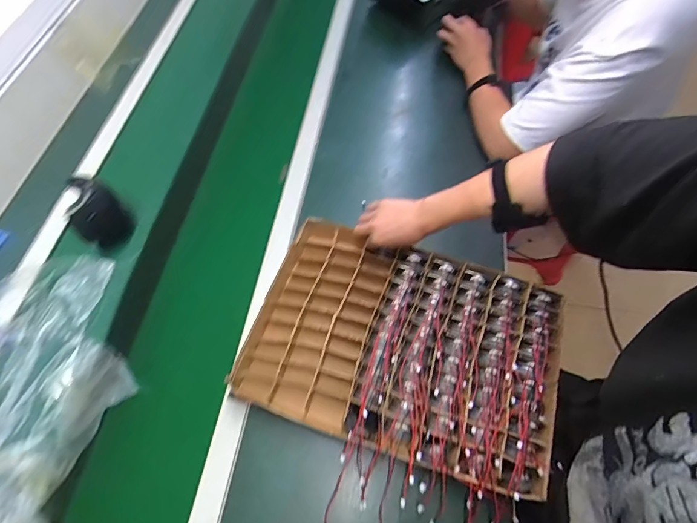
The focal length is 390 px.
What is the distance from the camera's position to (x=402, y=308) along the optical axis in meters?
0.62

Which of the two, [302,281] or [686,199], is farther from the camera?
[302,281]

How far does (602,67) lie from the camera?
25.00 inches

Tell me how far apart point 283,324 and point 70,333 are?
0.36 metres

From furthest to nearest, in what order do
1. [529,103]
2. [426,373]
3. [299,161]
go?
[299,161]
[529,103]
[426,373]

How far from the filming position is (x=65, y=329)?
2.142 feet

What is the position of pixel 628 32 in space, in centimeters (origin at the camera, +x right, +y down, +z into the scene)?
(44.4, -36.1, 61.1)

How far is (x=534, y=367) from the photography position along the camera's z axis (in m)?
0.57

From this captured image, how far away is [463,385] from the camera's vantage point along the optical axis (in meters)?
0.56

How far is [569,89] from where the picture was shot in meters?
0.67

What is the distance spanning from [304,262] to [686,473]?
0.53m

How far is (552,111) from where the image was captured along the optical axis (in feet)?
2.28

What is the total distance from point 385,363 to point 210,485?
0.30m

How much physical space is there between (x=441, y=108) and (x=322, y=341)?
59.6cm

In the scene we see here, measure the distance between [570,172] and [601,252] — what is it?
98 millimetres

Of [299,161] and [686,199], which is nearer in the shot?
[686,199]

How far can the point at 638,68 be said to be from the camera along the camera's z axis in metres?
0.63

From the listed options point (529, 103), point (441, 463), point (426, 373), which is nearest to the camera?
point (441, 463)

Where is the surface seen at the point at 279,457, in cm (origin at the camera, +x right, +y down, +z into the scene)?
(-10.1, 28.8, 56.8)

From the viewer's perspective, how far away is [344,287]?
638 mm

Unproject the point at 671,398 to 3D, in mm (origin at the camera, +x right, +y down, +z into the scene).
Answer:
(238, 101, 285)

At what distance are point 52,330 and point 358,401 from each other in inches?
20.92

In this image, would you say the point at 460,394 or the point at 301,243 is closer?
the point at 460,394
